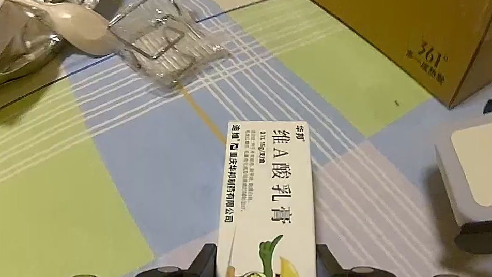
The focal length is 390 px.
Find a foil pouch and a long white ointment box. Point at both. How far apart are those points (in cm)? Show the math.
Foil pouch: at (32, 37), depth: about 23.4 cm
Long white ointment box: at (270, 213), depth: about 15.0 cm
Difference across the image: about 20.7 cm
Depth difference = 23.4 - 15.0 = 8.4 cm
Total distance = sqrt(difference across the image^2 + depth difference^2) = sqrt(20.7^2 + 8.4^2) = 22.3 cm
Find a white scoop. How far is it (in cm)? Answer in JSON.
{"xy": [68, 19], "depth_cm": 24.2}
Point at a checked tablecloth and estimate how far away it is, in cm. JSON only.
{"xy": [16, 203], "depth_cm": 19.0}
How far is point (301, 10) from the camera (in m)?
0.320
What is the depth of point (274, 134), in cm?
17.4
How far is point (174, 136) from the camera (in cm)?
22.6
